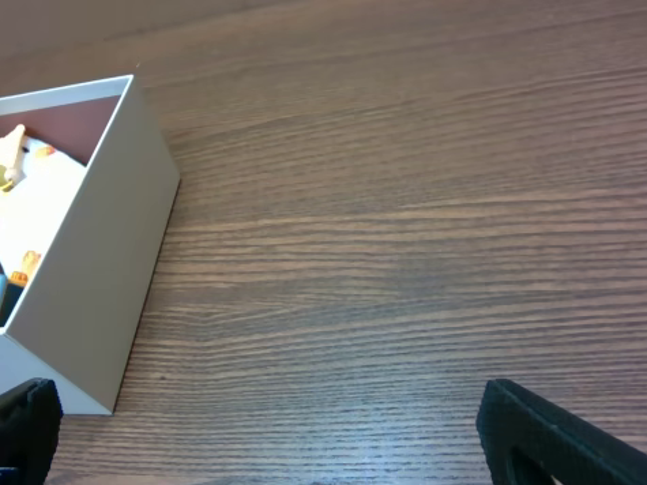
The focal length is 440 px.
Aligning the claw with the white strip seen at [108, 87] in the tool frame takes 108 mm left and 43 mm up.
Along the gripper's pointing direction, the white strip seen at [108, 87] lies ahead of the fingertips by 245 mm.
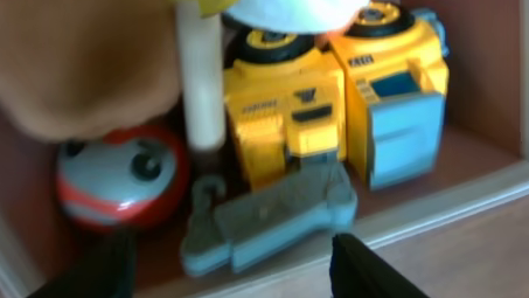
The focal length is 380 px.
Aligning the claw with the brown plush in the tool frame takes 52 mm left and 52 mm up.
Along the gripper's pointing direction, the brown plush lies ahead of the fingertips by 41 mm.
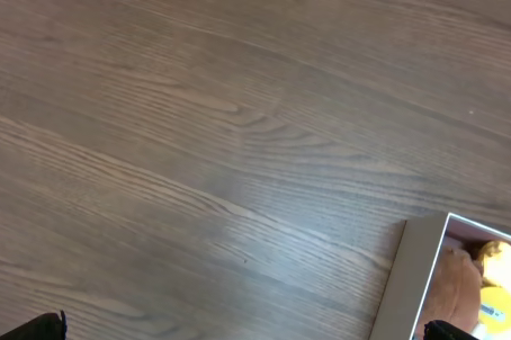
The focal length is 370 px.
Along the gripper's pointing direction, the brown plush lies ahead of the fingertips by 226 mm.
